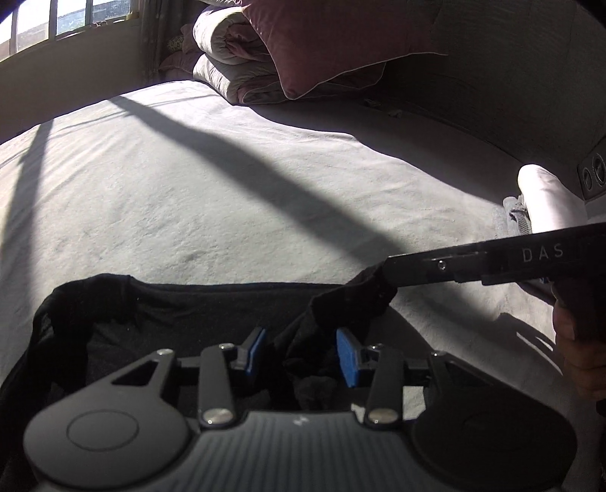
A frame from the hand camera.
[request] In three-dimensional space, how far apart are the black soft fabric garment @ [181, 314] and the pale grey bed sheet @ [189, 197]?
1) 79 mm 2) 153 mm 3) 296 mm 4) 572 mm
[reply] 2
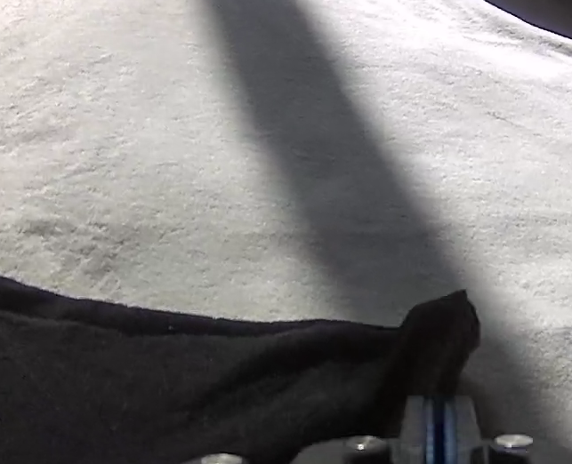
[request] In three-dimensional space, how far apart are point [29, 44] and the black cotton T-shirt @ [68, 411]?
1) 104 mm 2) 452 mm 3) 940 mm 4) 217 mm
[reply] 4
